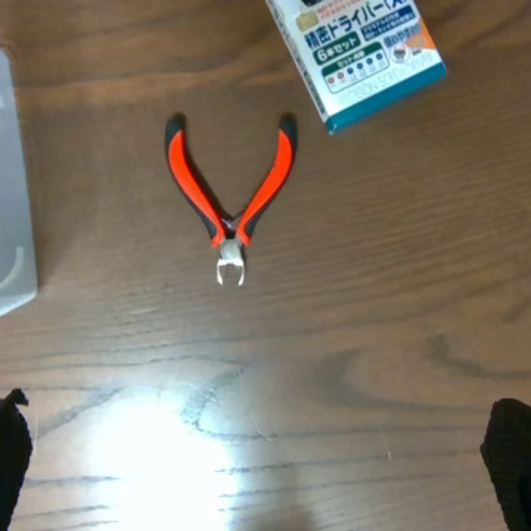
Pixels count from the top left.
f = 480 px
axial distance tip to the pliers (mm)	217
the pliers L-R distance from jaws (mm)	left by 16
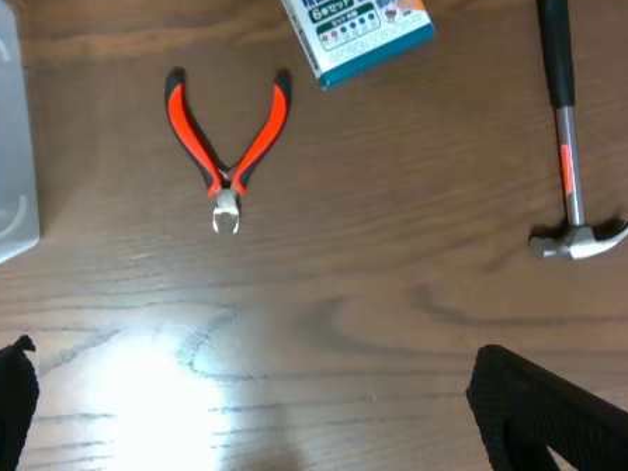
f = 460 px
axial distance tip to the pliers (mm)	218
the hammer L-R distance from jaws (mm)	right by 222
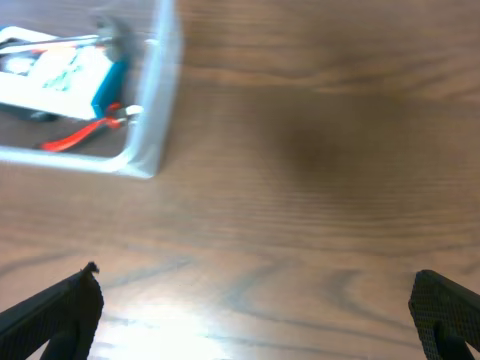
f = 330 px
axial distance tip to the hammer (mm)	302
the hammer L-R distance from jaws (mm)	left by 156
